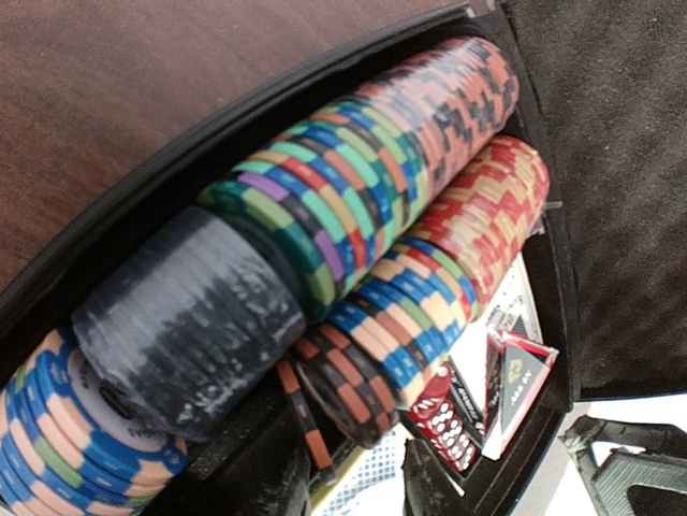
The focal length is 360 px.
1. For this photo, is point x=589, y=238 or point x=230, y=96 closer to the camera? Format: JSON
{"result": "point x=230, y=96"}
2. For this photo, is point x=119, y=389 or point x=561, y=53 closer to the camera? Format: JSON
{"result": "point x=119, y=389"}
3. For this photo, is point x=256, y=39 or point x=506, y=404 closer to the camera? Format: JSON
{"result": "point x=256, y=39"}
